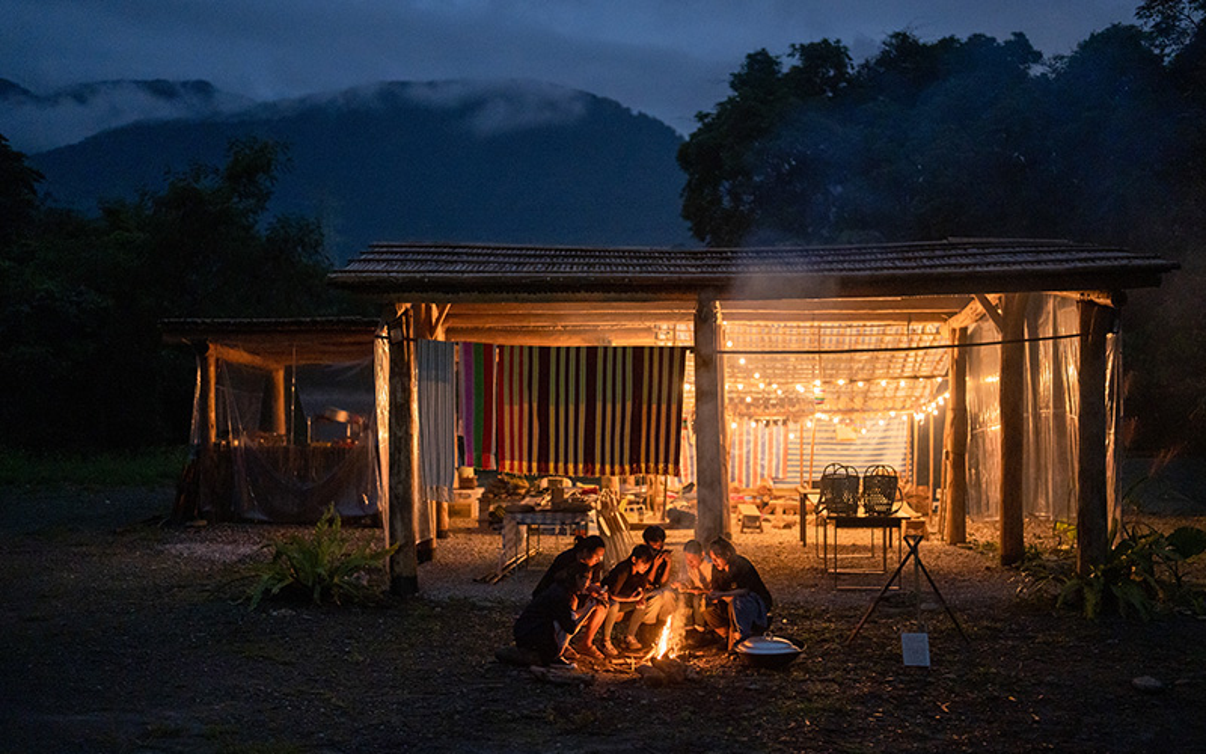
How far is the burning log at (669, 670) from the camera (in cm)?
689.8
